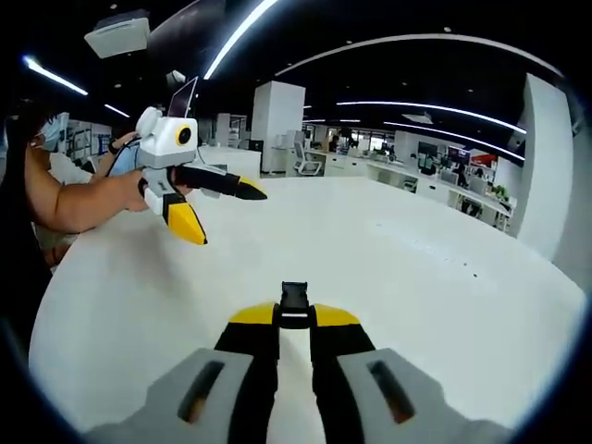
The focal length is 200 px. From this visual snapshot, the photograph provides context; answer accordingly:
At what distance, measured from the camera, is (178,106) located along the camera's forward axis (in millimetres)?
666

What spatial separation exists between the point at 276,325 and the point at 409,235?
350 mm

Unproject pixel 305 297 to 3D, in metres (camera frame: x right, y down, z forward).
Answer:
(0.008, 0.055, 0.135)

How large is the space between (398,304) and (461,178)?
4373mm

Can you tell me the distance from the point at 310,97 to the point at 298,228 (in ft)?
20.32

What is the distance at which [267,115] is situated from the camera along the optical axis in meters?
4.33

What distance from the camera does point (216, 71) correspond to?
3.45 m

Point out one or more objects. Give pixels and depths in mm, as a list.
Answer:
- white column [280, 127]: 4555 mm
- white table [398, 268]: 240 mm

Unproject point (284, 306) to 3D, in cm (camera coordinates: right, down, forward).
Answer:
(-0.7, 5.8, 12.5)

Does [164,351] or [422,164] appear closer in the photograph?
[164,351]

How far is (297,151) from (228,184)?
3.48 metres

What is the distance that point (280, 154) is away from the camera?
4.49 meters

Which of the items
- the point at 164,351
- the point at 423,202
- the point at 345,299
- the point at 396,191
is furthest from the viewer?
the point at 396,191

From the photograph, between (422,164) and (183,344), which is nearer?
(183,344)

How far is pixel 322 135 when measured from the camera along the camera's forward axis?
18.221ft

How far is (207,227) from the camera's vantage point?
0.32 m

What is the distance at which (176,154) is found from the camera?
0.672 feet

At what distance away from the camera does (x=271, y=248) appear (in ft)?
0.89
